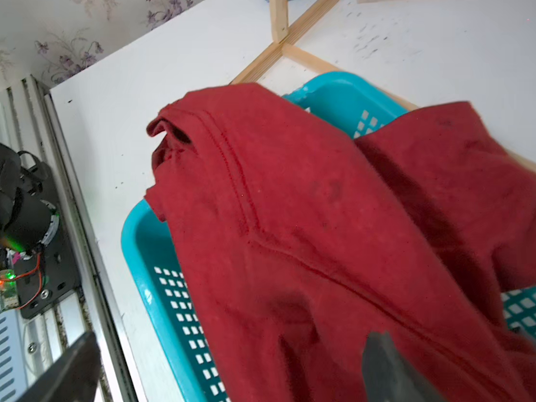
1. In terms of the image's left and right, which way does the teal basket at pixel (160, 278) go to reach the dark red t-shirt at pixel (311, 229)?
Right.
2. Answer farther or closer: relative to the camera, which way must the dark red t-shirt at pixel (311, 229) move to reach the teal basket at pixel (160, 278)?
Farther.
